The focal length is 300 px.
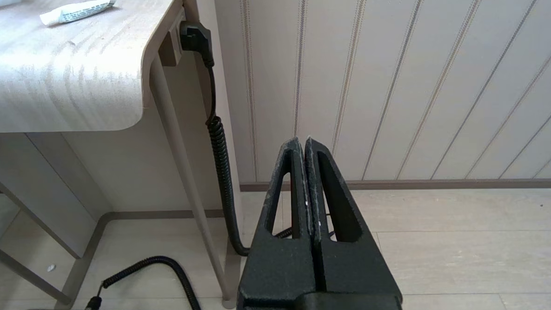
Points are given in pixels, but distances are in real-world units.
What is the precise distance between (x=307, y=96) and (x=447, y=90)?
373 mm

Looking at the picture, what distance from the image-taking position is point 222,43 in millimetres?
711

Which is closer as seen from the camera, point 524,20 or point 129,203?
point 524,20

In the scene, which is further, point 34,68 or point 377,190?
point 377,190

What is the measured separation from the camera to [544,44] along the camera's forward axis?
2.286 feet

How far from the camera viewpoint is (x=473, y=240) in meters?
0.972

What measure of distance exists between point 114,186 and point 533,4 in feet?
4.064

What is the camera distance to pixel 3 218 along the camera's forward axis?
1165 millimetres

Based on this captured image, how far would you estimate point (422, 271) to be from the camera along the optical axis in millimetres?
917

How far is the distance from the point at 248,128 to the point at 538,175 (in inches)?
41.28

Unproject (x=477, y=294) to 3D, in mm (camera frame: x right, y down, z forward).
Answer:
(593, 410, 867)

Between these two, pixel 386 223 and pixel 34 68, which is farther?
pixel 386 223

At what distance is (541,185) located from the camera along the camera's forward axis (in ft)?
3.562

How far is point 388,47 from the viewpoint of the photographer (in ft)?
2.328

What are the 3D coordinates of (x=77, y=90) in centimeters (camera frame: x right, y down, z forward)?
(-17.2, -5.6, 26.0)

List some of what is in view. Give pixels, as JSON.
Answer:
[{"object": "coiled black cable", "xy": [220, 147]}]

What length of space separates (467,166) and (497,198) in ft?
0.591

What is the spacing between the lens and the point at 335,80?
0.784 meters
